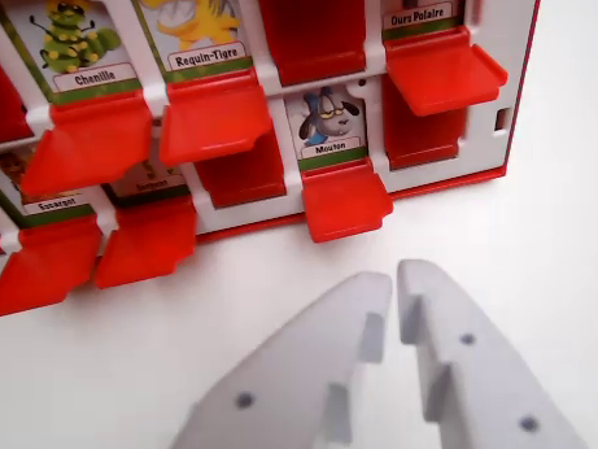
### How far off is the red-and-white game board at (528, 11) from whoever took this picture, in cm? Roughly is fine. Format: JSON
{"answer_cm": 12}

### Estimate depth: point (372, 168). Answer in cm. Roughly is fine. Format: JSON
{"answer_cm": 16}

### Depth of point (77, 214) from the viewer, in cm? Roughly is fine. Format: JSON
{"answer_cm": 16}

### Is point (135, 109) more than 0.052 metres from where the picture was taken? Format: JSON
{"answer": true}

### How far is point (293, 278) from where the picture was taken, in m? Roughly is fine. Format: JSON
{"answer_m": 0.17}

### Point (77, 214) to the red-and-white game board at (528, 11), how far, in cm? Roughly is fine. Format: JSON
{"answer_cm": 15}

